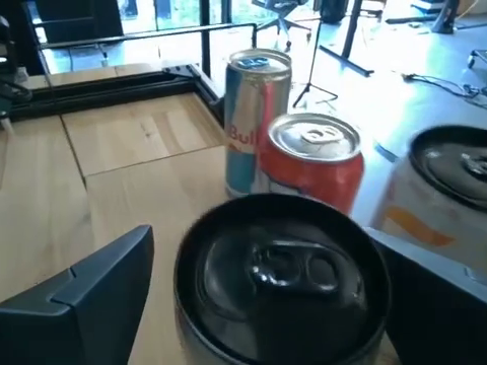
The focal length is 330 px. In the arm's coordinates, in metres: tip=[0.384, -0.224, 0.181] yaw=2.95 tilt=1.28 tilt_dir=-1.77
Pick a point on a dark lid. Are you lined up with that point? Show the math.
Dark lid: pixel (283, 273)
Going straight down, the gripper lands at: (262, 239)
Gap right in the image ≈ 0.003 m
Gap up in the image ≈ -0.021 m
Image right, in the arm's axes = (cos(yaw), sin(yaw)) = (cos(2.95), sin(2.95)) = (-0.982, 0.190)
Image up, in the arm's axes = (-sin(yaw), cos(yaw)) = (-0.190, -0.982)
Move = gap right × image right + gap up × image up = 0.003 × (-0.982, 0.190) + (-0.021) × (-0.190, -0.982) = (0.001, 0.021) m
Target = tip + move = (0.384, -0.224) + (0.001, 0.021) = (0.385, -0.203) m
Distance to move = √(0.001² + 0.021²) = 0.021 m
Lined up (within 0.02 m)? 0.021 ≥ 0.02, so no
